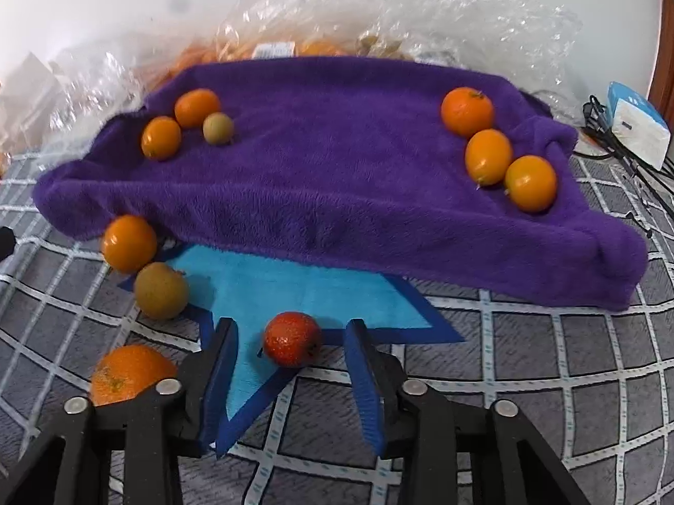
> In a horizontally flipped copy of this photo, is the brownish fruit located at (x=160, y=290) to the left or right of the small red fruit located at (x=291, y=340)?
right
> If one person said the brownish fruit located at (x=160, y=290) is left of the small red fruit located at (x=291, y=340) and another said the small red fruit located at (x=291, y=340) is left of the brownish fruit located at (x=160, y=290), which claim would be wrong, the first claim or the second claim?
the second claim
